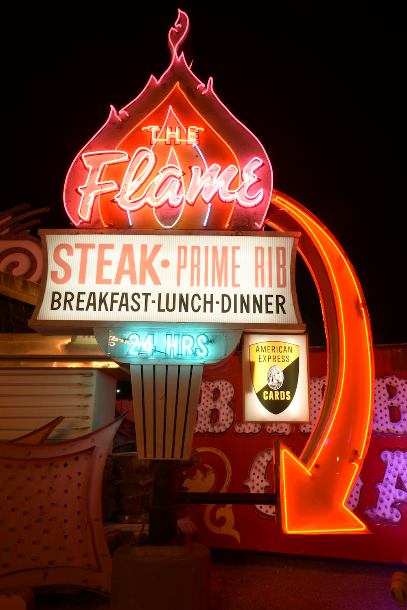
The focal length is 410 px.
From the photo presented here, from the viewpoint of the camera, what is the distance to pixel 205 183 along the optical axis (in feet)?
17.3

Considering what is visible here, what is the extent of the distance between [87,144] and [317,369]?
565cm

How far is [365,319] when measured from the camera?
473 cm

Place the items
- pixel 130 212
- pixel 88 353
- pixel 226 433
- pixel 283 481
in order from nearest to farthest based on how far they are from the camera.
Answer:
pixel 283 481 → pixel 130 212 → pixel 88 353 → pixel 226 433

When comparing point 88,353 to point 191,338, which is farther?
point 88,353

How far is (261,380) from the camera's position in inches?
179

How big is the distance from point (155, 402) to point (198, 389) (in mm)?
503

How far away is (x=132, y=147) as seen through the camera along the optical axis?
5.60m

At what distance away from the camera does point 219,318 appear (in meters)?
4.60

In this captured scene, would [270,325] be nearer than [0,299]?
Yes

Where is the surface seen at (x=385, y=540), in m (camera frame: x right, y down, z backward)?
(2.99, 3.87, -6.66)

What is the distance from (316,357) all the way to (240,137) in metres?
4.48

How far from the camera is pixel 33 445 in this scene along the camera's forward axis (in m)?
5.54

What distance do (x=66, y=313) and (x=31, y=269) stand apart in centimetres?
257

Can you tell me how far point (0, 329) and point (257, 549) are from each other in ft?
19.6

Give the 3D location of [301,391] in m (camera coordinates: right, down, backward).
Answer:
(1.10, 0.97, -4.55)

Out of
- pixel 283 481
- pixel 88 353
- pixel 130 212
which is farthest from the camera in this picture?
pixel 88 353

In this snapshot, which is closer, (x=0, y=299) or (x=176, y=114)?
(x=176, y=114)

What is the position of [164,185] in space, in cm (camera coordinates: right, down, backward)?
(-51, -155, -527)

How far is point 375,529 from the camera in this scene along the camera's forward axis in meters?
6.74

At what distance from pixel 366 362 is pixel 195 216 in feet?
8.93

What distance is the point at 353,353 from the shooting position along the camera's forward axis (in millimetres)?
4598

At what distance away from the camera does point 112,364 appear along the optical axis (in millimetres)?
6316
